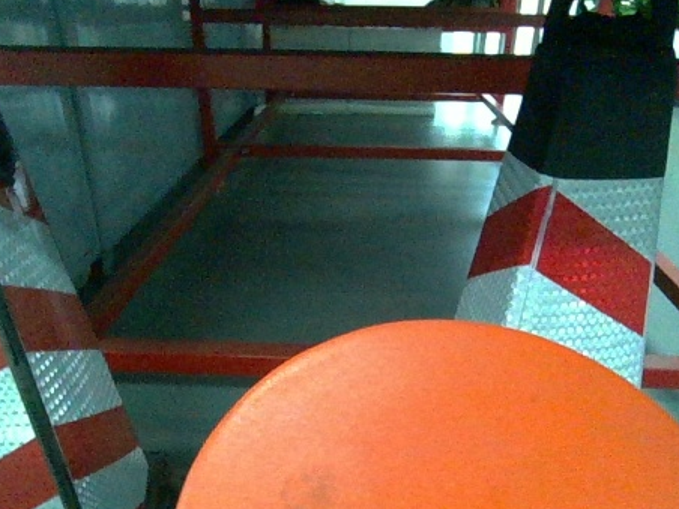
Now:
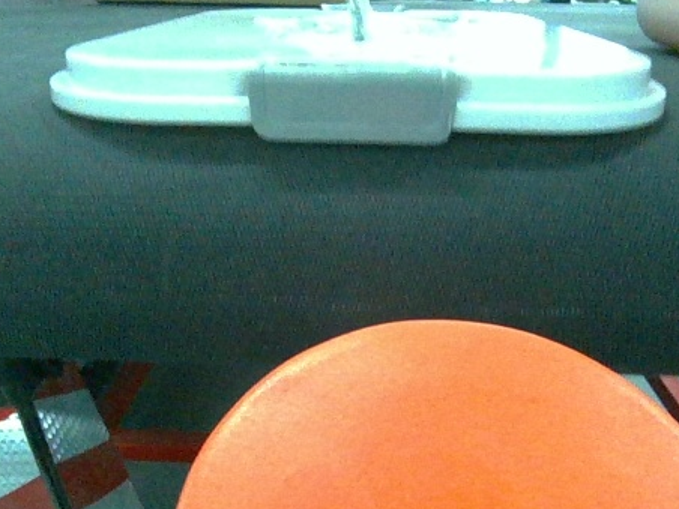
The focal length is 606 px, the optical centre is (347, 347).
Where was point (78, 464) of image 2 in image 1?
[31, 298]
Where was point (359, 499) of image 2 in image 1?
moved
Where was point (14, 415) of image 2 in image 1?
out of view
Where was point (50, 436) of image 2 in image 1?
out of view
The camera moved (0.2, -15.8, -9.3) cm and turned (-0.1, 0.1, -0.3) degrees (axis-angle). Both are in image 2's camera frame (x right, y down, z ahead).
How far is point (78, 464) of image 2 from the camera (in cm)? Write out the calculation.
In image 1: (31, 298)
Lens distortion: small
Corrected for the turn = (31, 298) rotated by (0.1, -0.1, 0.3) degrees = (30, 295)
Shift in y = 295 − 464 = -169 px
Pixels from centre = 295 − 347 = -52 px
Depth = (focal length × move down − pixels from centre × move ahead) ÷ shift = (606 × (-15.8) − (-52) × (-9.3)) ÷ (-169) = (-9574.8 − 483.6) ÷ (-169) = -10058.4 ÷ (-169) = 59.5 cm
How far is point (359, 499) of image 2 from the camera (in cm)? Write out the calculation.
In image 1: it moved, so can't triangulate
Depth ≈ 6.4 cm
